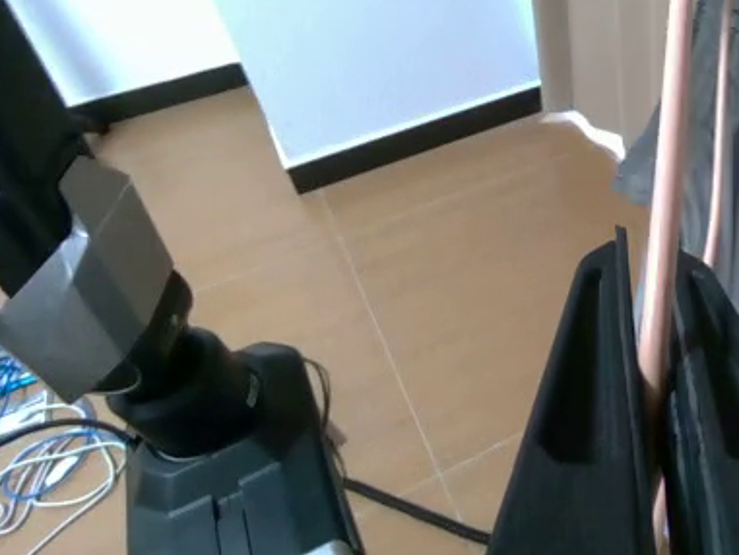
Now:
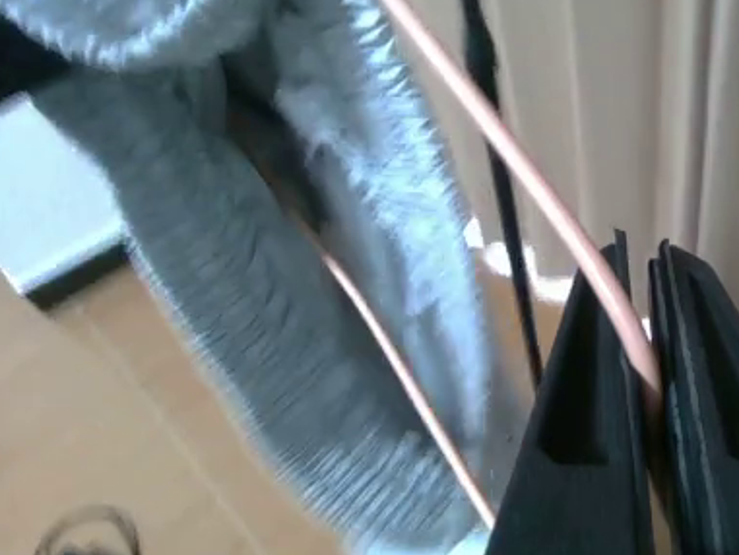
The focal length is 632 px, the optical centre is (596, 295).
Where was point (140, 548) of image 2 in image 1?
[329, 399]
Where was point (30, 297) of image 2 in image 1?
[290, 174]
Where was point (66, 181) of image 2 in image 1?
[342, 87]
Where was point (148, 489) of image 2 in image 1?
[345, 355]
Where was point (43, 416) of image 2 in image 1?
[280, 274]
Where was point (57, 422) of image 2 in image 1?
[288, 281]
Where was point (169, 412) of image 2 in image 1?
[373, 297]
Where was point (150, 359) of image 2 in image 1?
[367, 250]
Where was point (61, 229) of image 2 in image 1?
[326, 127]
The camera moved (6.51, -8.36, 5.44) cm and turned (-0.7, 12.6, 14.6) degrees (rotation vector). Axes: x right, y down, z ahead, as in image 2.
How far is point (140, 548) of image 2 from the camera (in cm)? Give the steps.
In image 1: (329, 399)
Lens distortion: too large to triangulate
Depth by eye: about 114.6 cm
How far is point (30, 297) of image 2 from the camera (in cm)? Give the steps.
In image 1: (290, 174)
Lens distortion: too large to triangulate
Depth by eye: about 149.8 cm
